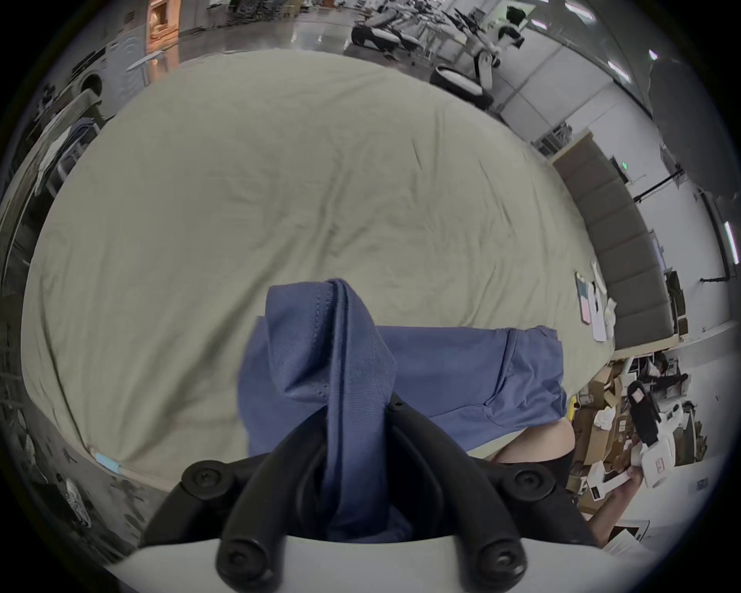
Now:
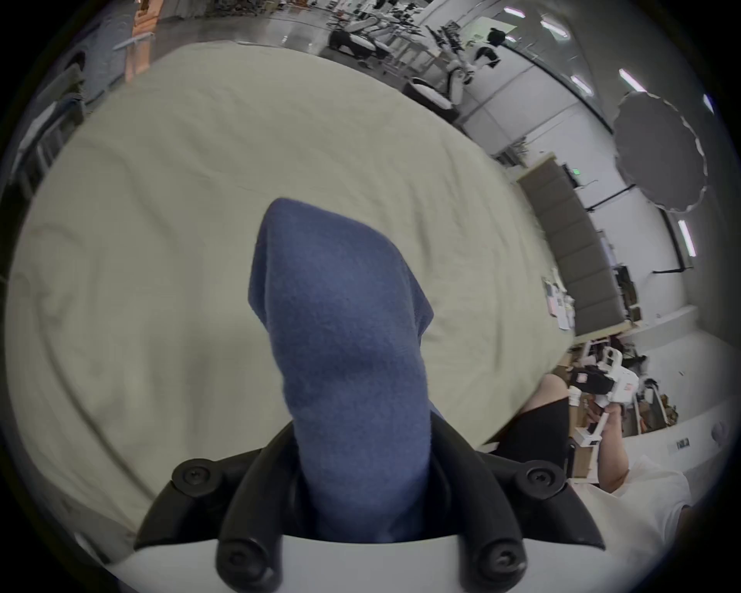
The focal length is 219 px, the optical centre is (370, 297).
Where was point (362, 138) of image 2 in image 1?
[295, 111]
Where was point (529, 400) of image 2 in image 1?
[516, 444]
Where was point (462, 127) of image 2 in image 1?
[499, 115]
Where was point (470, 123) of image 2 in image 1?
[507, 110]
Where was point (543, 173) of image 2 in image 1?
[581, 153]
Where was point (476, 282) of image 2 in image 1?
[424, 263]
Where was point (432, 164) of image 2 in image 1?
[398, 126]
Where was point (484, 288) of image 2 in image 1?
[444, 273]
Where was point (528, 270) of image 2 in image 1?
[550, 259]
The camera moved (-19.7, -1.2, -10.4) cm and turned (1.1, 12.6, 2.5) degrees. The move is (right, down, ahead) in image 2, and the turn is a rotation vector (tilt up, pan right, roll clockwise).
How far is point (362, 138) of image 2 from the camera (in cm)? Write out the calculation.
Match in image 1: (295, 111)
Lens distortion: too large to triangulate
Estimated depth ~ 36.0 cm
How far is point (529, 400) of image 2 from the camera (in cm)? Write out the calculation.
Match in image 1: (516, 444)
Lens distortion: too large to triangulate
Estimated depth ~ 40.4 cm
